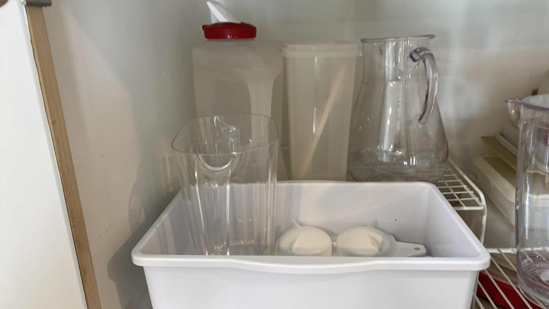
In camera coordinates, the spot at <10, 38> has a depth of 47.7 cm.
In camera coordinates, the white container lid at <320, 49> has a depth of 79.2 cm.
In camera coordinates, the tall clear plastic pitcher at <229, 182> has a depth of 68.1 cm.
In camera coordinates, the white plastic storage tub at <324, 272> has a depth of 56.4 cm.
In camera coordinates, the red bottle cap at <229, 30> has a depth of 76.2 cm.
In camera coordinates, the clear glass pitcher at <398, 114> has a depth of 80.0 cm.
